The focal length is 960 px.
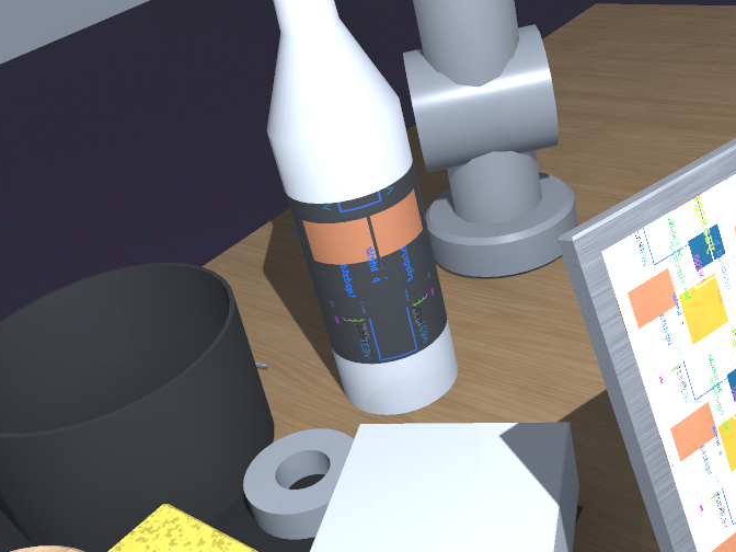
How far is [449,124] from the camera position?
2.143ft

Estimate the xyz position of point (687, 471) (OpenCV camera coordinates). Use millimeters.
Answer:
(111, 68, 328)

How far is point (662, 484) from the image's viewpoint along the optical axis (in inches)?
12.76

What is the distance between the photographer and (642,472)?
32.4 cm

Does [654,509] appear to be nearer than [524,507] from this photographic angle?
Yes

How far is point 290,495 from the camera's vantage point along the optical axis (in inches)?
20.67

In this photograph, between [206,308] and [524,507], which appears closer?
[524,507]

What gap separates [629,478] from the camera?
1.655ft

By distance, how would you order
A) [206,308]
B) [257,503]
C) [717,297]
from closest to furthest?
[717,297]
[257,503]
[206,308]

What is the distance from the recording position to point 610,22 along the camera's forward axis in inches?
44.89

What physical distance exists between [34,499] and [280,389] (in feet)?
0.584

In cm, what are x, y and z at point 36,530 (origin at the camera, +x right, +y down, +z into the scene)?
(-18.6, 14.3, 54.5)

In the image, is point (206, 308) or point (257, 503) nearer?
point (257, 503)

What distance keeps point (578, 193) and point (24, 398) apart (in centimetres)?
45.3

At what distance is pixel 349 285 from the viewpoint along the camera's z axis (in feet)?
1.803

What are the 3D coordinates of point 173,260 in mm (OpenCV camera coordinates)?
(-531, -43, 2642)

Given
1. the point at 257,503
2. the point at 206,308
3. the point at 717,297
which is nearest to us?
the point at 717,297

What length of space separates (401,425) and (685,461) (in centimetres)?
20.7

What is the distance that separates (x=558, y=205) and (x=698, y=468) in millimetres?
394

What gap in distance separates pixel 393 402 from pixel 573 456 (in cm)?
13.5

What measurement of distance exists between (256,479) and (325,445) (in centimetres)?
4.3

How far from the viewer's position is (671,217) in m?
0.315

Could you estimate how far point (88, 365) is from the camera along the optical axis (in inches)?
25.88
